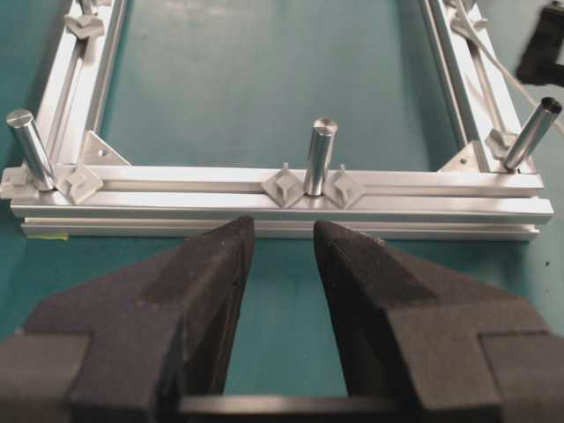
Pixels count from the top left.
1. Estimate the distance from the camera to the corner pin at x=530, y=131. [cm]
31.1
